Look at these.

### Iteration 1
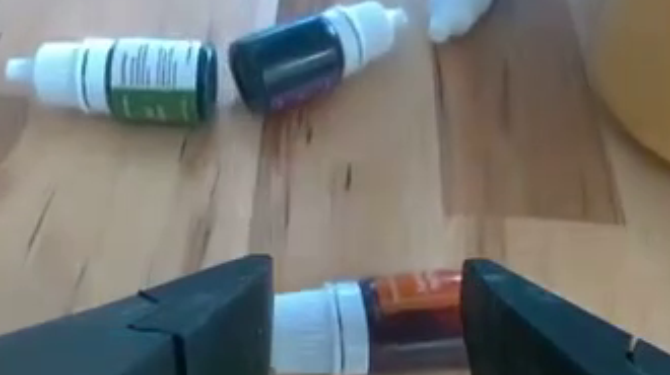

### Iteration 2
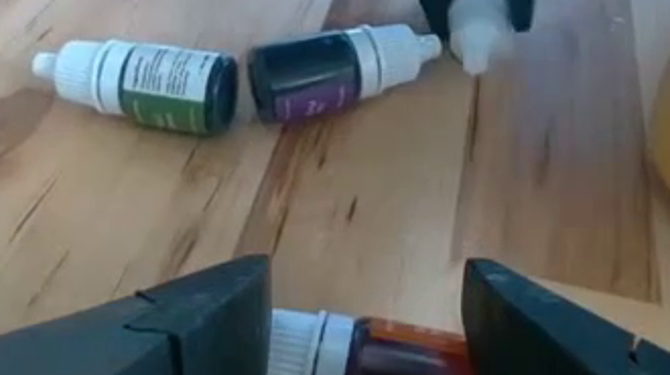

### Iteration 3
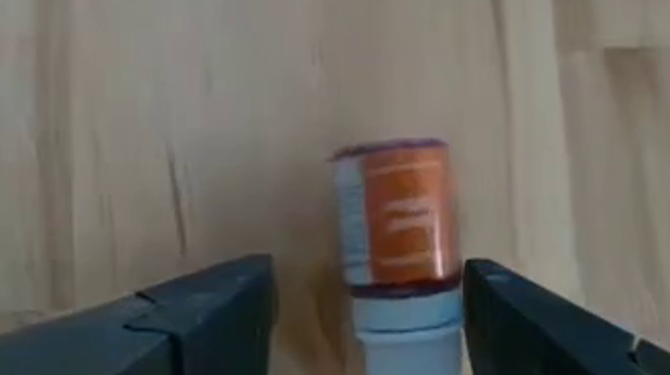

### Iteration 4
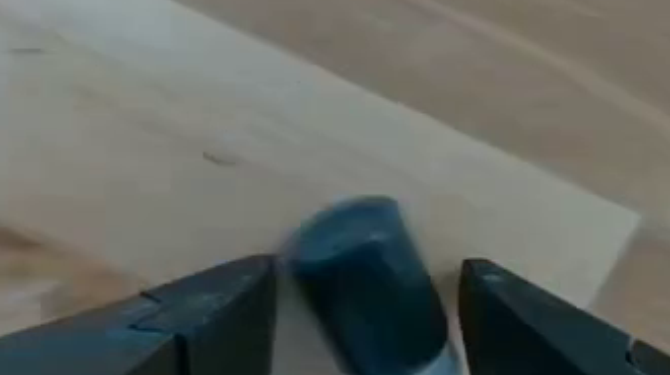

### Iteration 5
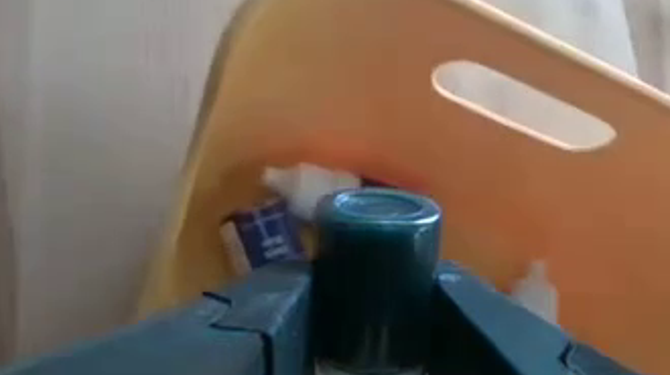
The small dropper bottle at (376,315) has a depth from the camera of 0.093 meters.
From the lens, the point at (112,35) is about 0.180 meters away.
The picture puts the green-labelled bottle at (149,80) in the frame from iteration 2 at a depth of 0.147 meters.
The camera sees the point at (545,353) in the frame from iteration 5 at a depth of 0.073 meters.
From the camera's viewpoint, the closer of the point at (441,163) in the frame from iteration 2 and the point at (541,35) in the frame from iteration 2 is the point at (441,163) in the frame from iteration 2.
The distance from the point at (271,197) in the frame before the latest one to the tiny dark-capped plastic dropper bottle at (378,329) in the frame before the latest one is 0.029 meters.
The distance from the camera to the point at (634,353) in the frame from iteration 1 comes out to 0.073 meters.
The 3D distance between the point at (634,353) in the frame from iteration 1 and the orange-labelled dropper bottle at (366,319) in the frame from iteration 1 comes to 0.055 meters.
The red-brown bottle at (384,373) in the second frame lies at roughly 0.111 meters from the camera.
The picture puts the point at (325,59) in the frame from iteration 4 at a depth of 0.105 meters.
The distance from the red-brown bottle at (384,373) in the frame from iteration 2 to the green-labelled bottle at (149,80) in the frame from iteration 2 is 0.083 meters.
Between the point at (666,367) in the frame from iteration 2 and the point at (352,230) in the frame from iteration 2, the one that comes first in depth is the point at (666,367) in the frame from iteration 2.
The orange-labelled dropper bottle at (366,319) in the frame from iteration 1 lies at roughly 0.121 meters from the camera.
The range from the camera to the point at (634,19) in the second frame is 0.200 meters.
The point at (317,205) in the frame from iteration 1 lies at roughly 0.152 meters from the camera.
